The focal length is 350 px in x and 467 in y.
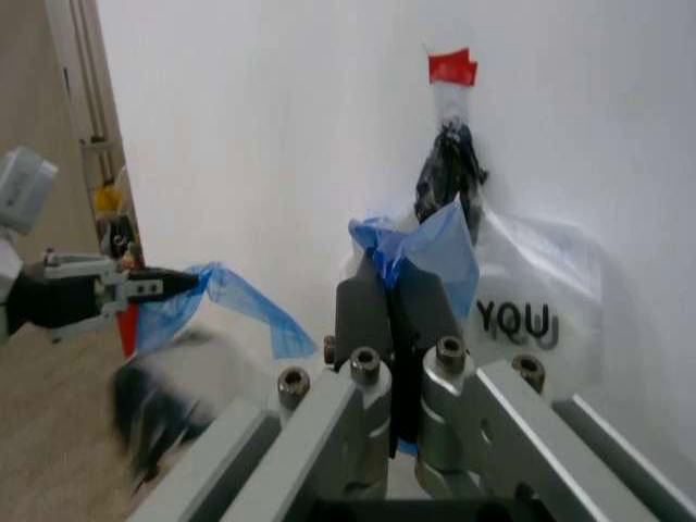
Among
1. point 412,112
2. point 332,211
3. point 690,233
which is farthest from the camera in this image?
point 332,211

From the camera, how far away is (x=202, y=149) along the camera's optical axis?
69.6 cm

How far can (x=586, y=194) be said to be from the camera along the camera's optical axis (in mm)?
392

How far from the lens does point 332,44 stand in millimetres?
510

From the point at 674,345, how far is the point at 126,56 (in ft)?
3.291

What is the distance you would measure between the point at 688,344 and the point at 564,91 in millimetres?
242

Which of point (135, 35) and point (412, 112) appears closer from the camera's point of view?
point (412, 112)

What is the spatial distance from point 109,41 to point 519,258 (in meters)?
0.899

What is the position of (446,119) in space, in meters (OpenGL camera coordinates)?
(0.130, 0.140, -0.451)

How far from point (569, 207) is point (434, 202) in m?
0.152

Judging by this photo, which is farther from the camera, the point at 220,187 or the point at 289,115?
the point at 220,187

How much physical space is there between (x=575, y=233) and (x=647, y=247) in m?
0.067

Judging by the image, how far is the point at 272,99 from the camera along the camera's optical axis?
58.3 centimetres

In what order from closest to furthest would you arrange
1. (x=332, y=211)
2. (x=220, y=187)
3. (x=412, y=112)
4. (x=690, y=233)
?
(x=690, y=233), (x=412, y=112), (x=332, y=211), (x=220, y=187)

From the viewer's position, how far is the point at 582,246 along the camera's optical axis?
39.4 centimetres

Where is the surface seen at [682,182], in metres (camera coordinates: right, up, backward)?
(0.340, 0.062, -0.350)

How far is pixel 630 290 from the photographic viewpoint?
38.9cm

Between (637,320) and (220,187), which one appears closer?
(637,320)

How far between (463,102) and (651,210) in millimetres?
218

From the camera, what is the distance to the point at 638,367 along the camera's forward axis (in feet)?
1.309

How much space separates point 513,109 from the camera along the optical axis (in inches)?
16.19

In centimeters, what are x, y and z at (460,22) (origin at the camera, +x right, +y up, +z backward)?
(13.9, 21.8, -42.0)

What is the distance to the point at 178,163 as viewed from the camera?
743mm
